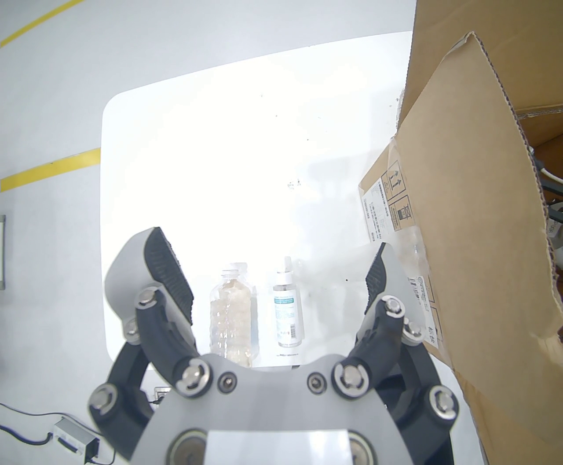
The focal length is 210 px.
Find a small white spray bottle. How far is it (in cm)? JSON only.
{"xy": [287, 308], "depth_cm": 32.8}
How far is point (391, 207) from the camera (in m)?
0.243
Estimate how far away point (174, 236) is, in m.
0.404
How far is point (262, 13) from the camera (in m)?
1.138
